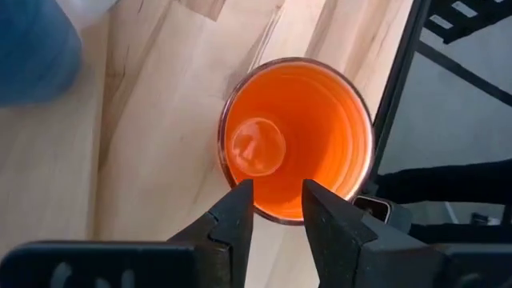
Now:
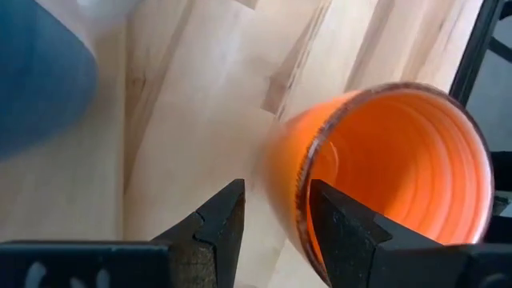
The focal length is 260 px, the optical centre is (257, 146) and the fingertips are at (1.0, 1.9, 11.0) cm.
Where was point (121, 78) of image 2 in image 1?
[102, 69]
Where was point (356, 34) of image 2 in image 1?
[301, 42]
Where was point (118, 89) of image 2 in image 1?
[99, 76]
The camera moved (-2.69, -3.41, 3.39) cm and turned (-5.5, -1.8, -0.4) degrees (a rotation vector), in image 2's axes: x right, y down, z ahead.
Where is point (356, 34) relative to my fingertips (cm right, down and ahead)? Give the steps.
Match in image 1: (301, 42)
Lens distortion: small
With the camera's turn undone = (301, 42) rotated by (5.5, 1.8, 0.4) degrees = (312, 11)
Parallax in x = 312 − 356 = -44 px
Pixels from centre = 312 − 257 = 55 px
Depth = (focal length × move right − pixels from centre × move ahead) / parallax = (260 × (-2.69) − 55 × 3.39) / (-44) = (-699.4 − 186.45) / (-44) = -885.85 / (-44) = 20.1 cm
Right of the camera = (x − centre x) × depth / focal length = (356 − 257) × 20.1 / 260 = 7.7 cm
Down from the camera = (y − centre y) × depth / focal length = (34 − 146) × 20.1 / 260 = -8.7 cm
Offset = (right, down, depth) − fingertips = (7.7, -8.7, 20.1) − (1.0, 1.9, 11.0) = (6.7, -10.6, 9.1) cm
Between the fingers? no
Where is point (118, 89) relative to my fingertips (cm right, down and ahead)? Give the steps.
Match in image 1: (99, 76)
Lens distortion: small
With the camera's turn undone = (99, 76) rotated by (5.5, 1.8, 0.4) degrees = (106, 49)
Parallax in y = 49 − 89 = -40 px
Pixels from centre = 49 − 146 = -97 px
Depth = (focal length × move down − pixels from centre × move ahead) / parallax = (260 × (-3.41) − (-97) × 3.39) / (-40) = (-886.6 − (-328.83)) / (-40) = -557.77 / (-40) = 13.9 cm
Right of the camera = (x − centre x) × depth / focal length = (118 − 257) × 13.9 / 260 = -7.4 cm
Down from the camera = (y − centre y) × depth / focal length = (89 − 146) × 13.9 / 260 = -3.0 cm
Offset = (right, down, depth) − fingertips = (-7.4, -3.0, 13.9) − (1.0, 1.9, 11.0) = (-8.4, -4.9, 2.9) cm
Between the fingers? no
